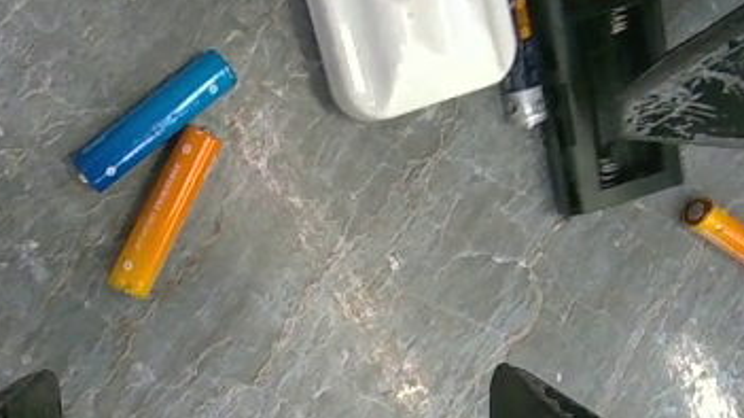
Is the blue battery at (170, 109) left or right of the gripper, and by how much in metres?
About 0.024 m to the left, I think.
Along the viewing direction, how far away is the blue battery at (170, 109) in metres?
The camera is 0.193 m from the blue battery at (170, 109).
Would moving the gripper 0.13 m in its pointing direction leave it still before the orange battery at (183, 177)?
no
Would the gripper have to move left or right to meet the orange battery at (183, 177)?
Left, judging by the image.
